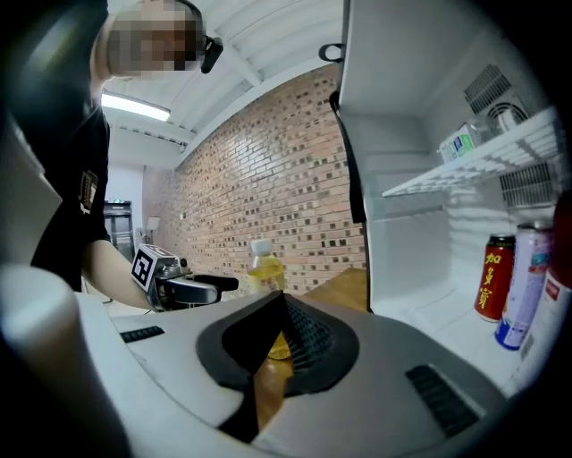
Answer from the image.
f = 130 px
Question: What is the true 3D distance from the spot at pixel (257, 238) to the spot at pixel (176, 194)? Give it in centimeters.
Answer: Straight line: 232.8 cm.

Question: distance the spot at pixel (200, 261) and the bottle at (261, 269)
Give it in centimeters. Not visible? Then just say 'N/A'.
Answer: My estimate is 234.6 cm.

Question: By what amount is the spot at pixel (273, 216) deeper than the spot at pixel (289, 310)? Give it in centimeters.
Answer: 114.8 cm farther.

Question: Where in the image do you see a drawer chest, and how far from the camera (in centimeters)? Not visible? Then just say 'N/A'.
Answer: N/A

